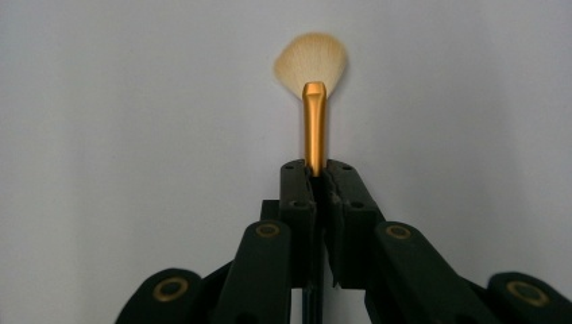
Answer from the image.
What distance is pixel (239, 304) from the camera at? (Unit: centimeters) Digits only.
4.8
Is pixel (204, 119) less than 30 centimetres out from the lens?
yes
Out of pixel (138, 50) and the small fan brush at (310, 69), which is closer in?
small fan brush at (310, 69)
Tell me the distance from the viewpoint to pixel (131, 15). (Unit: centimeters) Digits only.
12.2
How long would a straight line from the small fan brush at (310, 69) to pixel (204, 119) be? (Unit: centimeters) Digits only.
4.7
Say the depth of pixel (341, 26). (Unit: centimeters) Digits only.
11.7
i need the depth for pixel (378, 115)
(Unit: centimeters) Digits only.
11.3
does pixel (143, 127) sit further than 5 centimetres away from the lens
yes
